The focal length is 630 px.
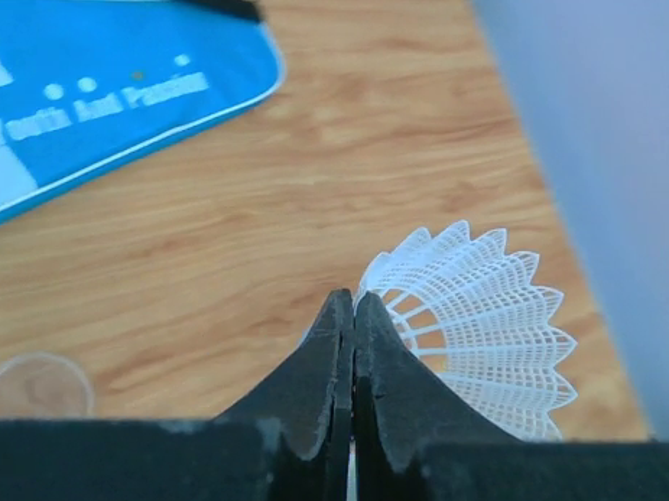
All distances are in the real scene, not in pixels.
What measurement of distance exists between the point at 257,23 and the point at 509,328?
0.45 metres

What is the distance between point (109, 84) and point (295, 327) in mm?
230

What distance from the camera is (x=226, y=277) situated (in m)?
0.48

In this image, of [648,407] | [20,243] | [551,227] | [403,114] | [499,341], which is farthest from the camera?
[648,407]

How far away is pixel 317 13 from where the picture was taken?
62.3cm

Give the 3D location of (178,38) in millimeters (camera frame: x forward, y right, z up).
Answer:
(500, -125, 171)

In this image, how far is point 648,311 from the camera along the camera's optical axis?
754 mm

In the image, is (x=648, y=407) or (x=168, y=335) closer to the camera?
(x=168, y=335)

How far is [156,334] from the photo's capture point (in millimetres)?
440

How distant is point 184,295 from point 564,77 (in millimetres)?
561

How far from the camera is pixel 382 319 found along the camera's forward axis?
0.399ft

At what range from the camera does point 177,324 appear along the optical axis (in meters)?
0.45

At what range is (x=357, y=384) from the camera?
0.299ft

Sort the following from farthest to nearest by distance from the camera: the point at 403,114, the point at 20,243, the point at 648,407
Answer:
the point at 648,407 → the point at 403,114 → the point at 20,243

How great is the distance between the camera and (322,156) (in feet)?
1.86

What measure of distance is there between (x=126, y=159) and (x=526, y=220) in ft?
1.45

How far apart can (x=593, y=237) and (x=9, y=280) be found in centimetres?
66.4

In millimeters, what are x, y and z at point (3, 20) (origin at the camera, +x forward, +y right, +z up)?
(434, -229, 160)

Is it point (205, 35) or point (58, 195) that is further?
point (205, 35)

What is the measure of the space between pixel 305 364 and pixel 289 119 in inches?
19.10

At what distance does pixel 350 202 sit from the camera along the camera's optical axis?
1.864 ft

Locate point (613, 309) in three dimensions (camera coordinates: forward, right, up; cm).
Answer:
(79.1, 35.9, -7.6)
